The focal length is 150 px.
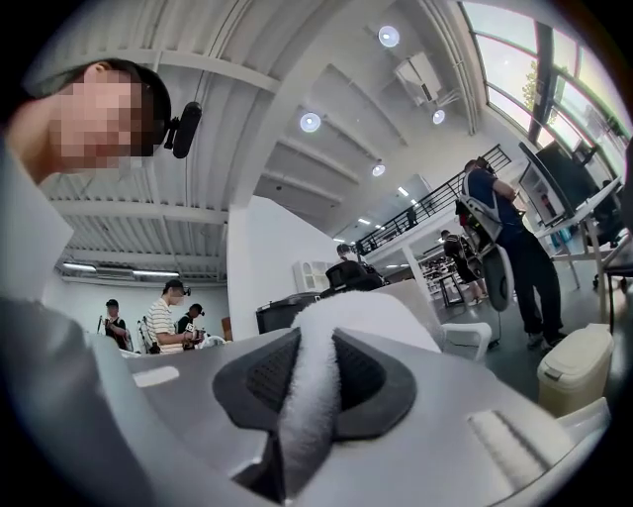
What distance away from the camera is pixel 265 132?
1133 millimetres

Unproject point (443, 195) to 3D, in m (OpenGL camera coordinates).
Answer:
(4.790, 2.123, -4.290)

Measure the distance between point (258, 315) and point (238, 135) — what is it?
6.421 ft

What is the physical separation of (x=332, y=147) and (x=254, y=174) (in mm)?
5105

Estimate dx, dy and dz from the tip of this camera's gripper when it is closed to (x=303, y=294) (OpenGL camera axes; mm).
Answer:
(-99, -348, -1293)

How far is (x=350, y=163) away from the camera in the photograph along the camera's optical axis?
5.996 metres

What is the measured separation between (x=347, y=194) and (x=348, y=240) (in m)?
2.538

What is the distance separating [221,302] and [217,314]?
365 millimetres

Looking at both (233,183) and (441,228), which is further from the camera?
(441,228)

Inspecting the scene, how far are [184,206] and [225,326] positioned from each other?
1.998 metres

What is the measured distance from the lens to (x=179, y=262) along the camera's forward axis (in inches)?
117.27

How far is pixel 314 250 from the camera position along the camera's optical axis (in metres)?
3.718

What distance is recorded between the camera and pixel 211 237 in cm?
277.6

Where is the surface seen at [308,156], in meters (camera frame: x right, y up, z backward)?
(-0.236, 3.766, -5.259)

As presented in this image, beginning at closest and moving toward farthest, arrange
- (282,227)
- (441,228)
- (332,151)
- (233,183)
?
(233,183), (282,227), (441,228), (332,151)

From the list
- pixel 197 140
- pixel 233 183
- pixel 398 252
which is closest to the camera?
pixel 197 140

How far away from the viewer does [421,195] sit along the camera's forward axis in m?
5.463

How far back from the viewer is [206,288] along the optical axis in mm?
3769

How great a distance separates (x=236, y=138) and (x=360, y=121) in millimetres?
5139

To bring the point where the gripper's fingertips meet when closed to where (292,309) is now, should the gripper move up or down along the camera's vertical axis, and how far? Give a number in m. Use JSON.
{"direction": "down", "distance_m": 0.451}

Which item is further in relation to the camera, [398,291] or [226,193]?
[226,193]

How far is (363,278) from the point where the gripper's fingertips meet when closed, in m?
0.969

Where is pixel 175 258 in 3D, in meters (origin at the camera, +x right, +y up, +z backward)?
(-3.331, -0.145, -2.820)

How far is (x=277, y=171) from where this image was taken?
5.561 m

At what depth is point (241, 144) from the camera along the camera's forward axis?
1.359m

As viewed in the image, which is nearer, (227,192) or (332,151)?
(227,192)

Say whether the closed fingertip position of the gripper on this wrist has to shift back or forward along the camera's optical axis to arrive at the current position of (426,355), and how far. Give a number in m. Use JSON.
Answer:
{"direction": "back", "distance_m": 0.050}
